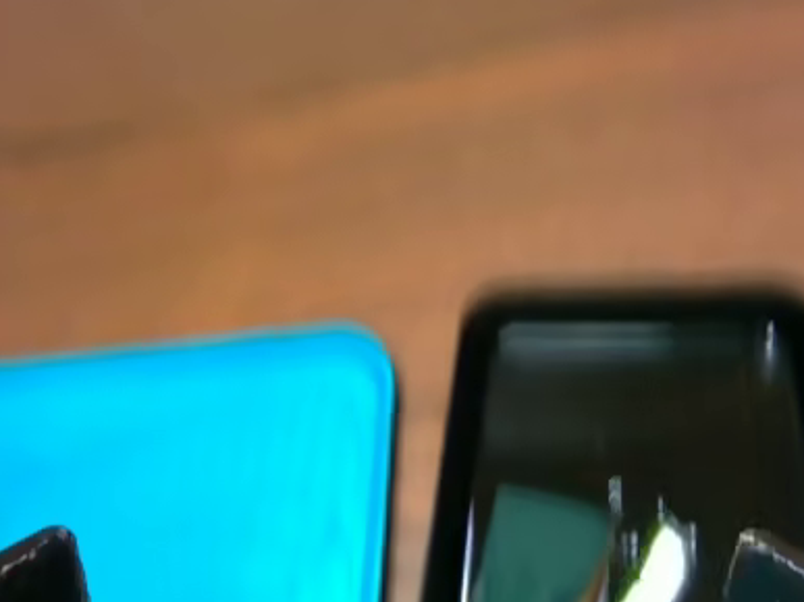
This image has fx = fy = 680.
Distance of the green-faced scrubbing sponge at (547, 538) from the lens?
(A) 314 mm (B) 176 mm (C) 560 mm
A
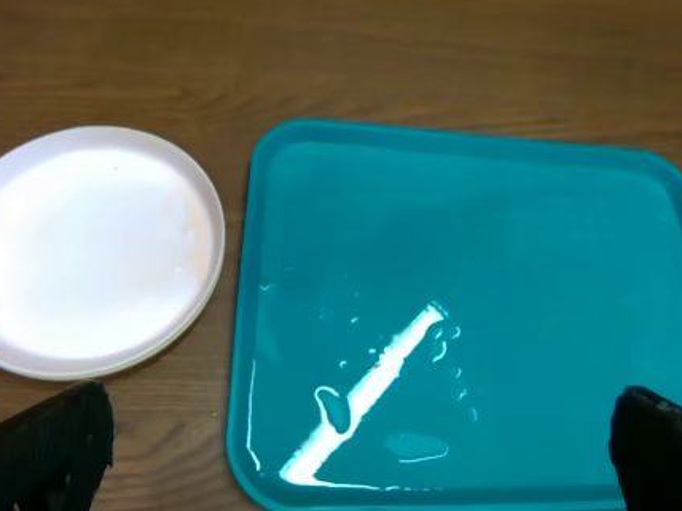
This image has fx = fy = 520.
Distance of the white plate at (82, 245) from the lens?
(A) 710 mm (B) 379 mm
B
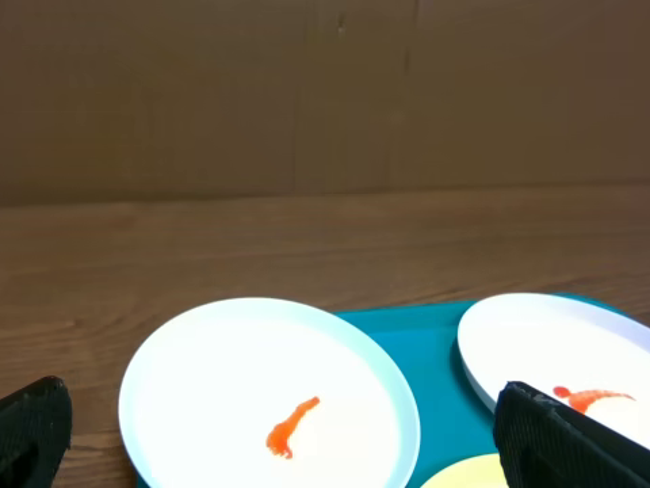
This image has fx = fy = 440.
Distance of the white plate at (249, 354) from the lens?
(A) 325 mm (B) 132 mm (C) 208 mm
A
